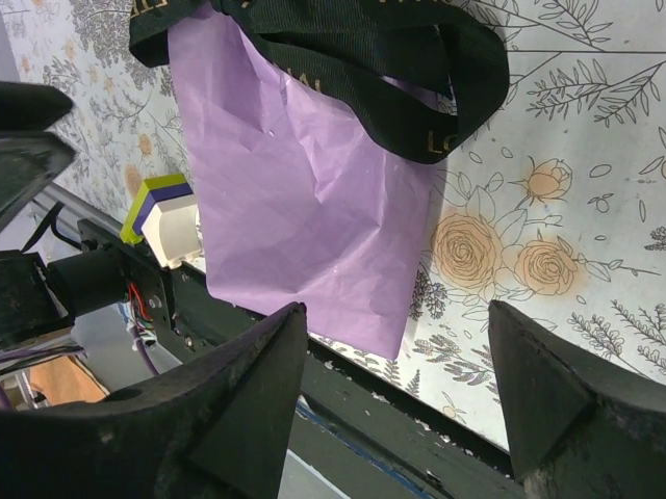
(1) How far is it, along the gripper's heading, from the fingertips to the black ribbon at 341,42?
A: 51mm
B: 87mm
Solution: B: 87mm
